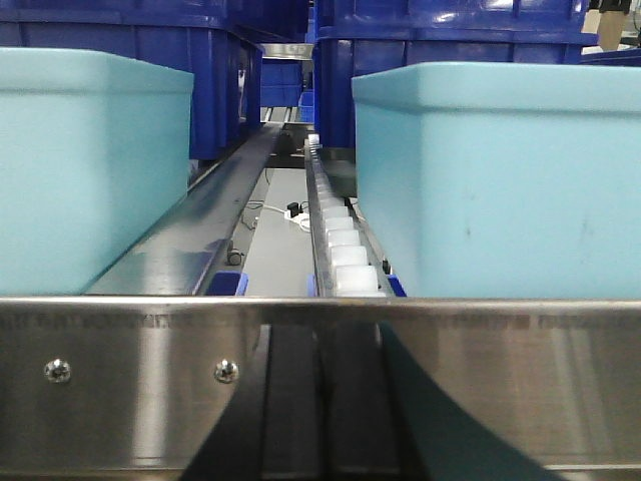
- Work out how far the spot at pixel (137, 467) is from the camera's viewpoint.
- Approximately 20.4 cm
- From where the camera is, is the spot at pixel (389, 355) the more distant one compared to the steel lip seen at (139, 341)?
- No
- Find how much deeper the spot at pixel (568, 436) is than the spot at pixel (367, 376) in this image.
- Approximately 11.6 cm
